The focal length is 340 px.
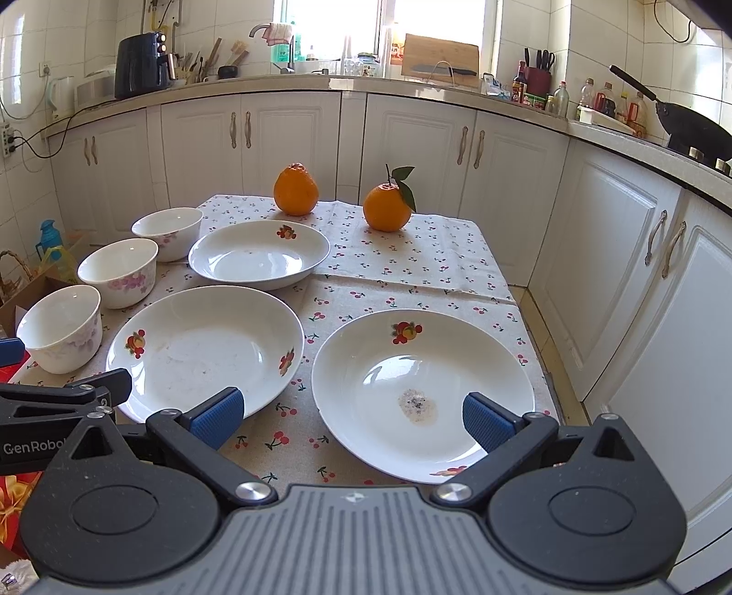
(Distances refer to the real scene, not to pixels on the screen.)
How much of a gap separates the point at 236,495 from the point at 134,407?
22.4 cm

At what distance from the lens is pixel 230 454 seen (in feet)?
0.732

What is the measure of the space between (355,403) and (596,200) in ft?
3.380

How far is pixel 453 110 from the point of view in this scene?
988mm

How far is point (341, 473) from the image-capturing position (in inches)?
8.76

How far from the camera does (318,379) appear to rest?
25.8cm

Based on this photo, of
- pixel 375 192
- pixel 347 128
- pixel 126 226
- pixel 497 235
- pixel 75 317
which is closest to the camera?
pixel 75 317

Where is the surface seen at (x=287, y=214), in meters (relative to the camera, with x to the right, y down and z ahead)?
(-0.122, -0.183, 0.601)

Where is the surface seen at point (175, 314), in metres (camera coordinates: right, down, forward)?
(-0.185, 0.000, 0.320)

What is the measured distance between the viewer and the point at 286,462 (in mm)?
224

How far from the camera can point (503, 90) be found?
1225mm

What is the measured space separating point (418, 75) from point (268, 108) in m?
0.711

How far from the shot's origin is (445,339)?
1.067 feet

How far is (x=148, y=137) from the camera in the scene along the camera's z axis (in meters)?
1.117

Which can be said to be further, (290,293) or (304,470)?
(290,293)

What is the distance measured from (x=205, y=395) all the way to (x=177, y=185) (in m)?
1.330

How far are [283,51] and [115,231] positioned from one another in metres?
1.235

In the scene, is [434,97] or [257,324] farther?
[434,97]

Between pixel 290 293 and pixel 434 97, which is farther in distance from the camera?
pixel 434 97

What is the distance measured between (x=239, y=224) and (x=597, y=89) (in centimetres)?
154.3

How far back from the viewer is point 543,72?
1095 mm

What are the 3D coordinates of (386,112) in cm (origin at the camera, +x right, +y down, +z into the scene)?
(11.0, -69.3, 102.4)

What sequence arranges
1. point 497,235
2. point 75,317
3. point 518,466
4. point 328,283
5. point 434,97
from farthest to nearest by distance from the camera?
point 497,235 → point 434,97 → point 328,283 → point 75,317 → point 518,466
